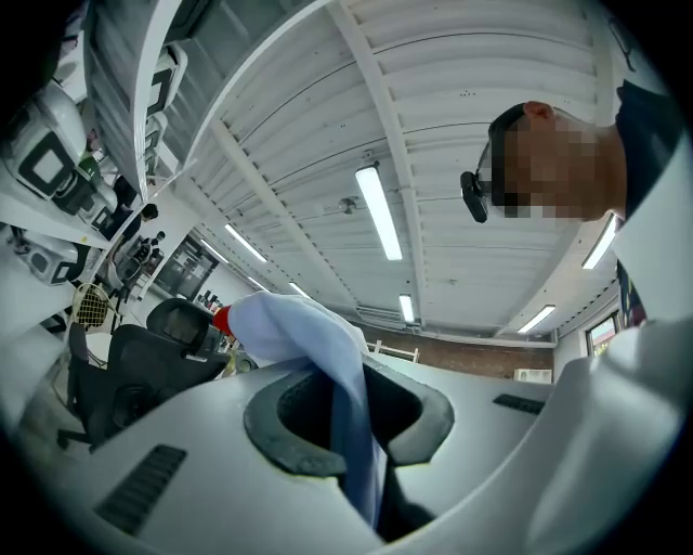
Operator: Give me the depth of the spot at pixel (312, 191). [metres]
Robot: 2.10
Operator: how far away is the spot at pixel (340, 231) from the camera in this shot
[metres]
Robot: 2.61
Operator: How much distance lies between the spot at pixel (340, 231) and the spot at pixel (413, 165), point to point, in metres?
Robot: 1.49
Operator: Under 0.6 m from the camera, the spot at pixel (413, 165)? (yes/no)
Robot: no
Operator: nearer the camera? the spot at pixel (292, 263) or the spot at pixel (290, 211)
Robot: spot at pixel (290, 211)
